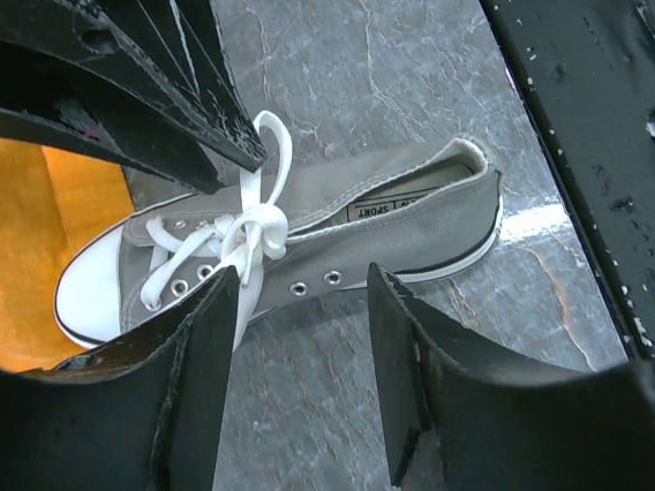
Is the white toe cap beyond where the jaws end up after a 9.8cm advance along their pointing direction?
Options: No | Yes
No
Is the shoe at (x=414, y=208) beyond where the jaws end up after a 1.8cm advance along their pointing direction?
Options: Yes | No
Yes
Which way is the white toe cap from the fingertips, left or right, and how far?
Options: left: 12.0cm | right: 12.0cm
left: 12.0cm
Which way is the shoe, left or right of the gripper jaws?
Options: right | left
right
